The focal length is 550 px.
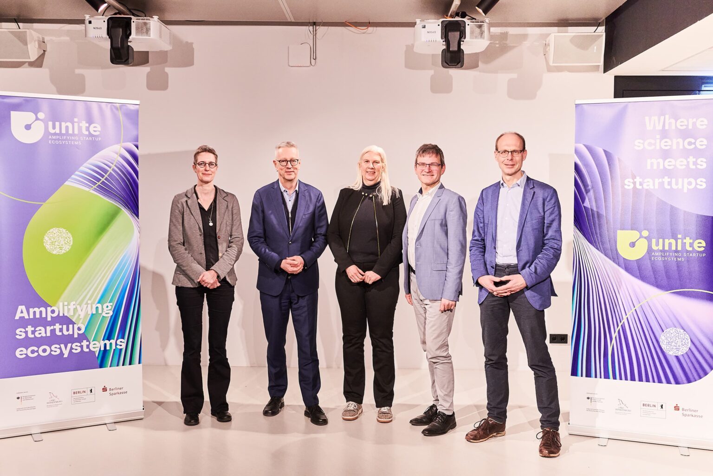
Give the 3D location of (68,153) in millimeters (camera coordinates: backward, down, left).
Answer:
(-3398, -522, 1772)

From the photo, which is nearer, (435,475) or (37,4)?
(435,475)

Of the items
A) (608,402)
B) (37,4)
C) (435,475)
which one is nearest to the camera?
(435,475)

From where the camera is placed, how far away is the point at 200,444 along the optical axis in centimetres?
319

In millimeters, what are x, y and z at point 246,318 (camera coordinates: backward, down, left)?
(-4992, 729, 998)

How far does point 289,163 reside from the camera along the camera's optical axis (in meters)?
3.54

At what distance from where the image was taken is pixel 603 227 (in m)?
3.35

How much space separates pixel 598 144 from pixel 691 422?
171cm

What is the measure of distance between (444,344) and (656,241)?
1.39 meters

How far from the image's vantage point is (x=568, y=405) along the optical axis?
397cm

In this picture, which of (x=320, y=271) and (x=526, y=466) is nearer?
(x=526, y=466)

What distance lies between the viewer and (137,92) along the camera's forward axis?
16.1 ft

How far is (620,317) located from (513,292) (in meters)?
0.74

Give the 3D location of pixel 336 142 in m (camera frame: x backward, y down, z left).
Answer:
(-4.91, -0.85, 0.18)

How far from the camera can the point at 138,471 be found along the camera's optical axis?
2840mm

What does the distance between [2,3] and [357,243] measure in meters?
3.52

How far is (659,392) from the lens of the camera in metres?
3.23

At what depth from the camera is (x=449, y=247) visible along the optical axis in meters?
3.34

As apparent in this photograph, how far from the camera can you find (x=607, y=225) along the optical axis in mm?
3340

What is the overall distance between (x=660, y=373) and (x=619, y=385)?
9.3 inches

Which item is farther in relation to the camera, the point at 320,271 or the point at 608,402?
the point at 320,271

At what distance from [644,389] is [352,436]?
175cm

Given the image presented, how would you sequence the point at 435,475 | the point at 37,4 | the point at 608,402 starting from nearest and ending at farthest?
the point at 435,475 → the point at 608,402 → the point at 37,4
